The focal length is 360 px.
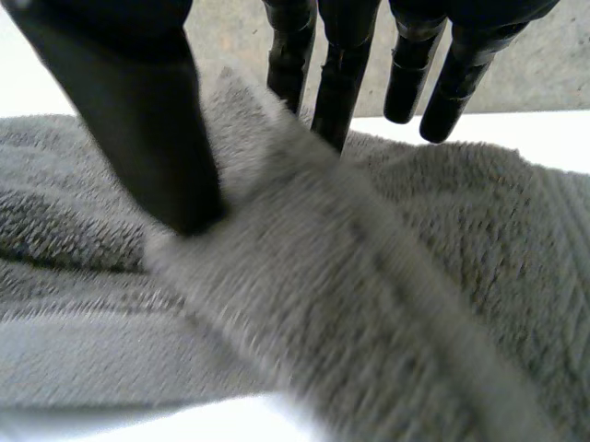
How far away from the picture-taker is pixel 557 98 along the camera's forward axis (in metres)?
0.439

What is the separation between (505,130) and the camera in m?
0.414

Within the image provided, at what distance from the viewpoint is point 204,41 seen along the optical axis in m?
0.678

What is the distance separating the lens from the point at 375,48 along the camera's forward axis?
0.525 m

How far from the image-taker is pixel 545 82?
0.439m

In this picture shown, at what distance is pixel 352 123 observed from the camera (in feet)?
1.800

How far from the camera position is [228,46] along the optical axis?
0.656 m

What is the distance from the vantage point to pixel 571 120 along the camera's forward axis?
1.338ft
